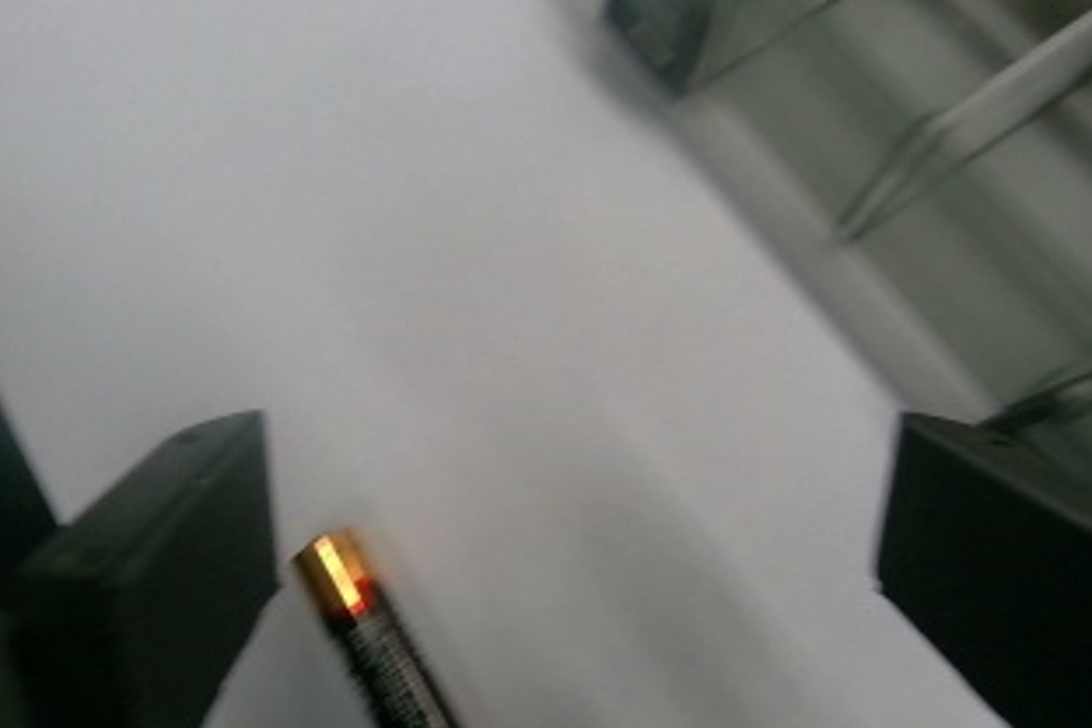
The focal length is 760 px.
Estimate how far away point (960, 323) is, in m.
0.142
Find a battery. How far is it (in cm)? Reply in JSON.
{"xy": [386, 666], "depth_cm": 13.9}
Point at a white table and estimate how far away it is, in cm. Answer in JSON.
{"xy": [551, 351], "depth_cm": 16.3}
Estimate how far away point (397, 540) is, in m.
0.156
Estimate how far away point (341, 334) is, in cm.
16.7
